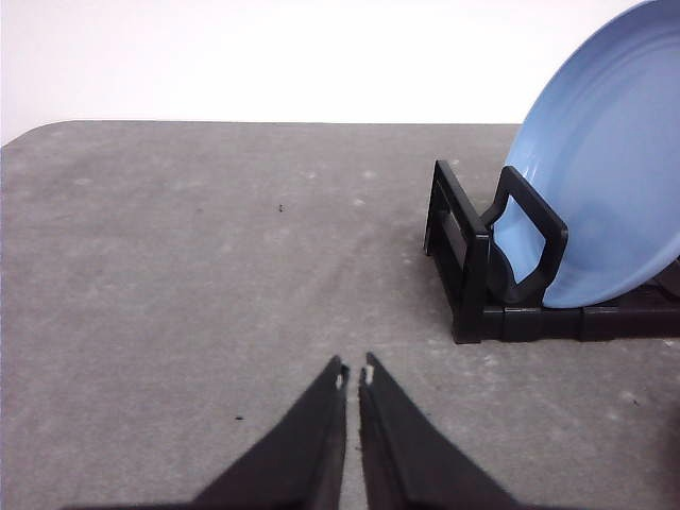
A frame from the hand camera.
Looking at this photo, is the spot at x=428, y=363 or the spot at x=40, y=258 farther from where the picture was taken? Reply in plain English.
The spot at x=40, y=258 is farther.
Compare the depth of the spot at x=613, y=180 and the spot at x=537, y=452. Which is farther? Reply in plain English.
It's the spot at x=613, y=180.
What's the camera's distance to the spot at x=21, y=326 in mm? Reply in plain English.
Estimated at 312 millimeters.
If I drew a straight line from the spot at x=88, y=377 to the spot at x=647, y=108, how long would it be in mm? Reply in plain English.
374 millimeters or so.
